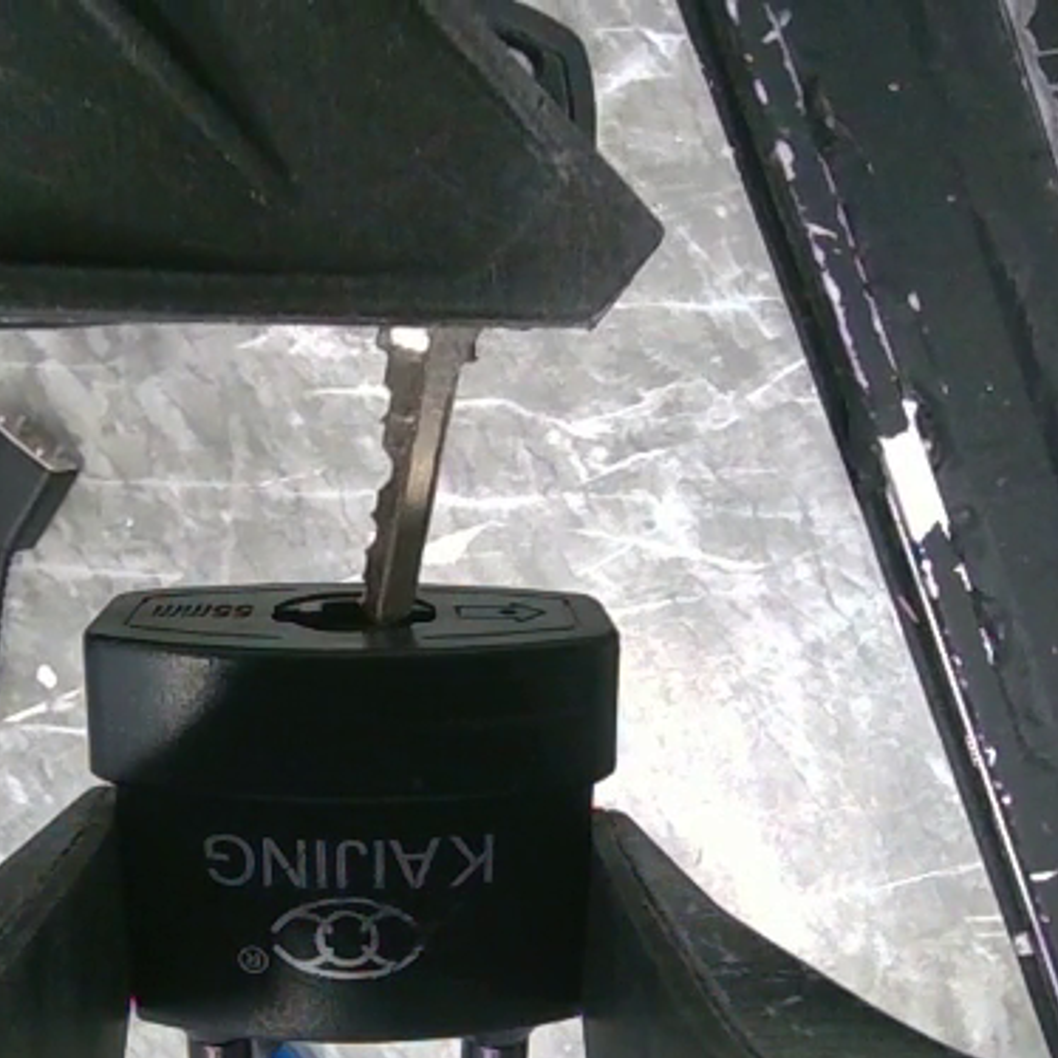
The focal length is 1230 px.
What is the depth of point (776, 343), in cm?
33.3
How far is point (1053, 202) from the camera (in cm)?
31.0
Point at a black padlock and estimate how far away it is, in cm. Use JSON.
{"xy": [357, 765], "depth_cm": 12.5}
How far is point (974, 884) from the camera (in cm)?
35.6
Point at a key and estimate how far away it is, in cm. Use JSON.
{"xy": [434, 352], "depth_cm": 12.6}
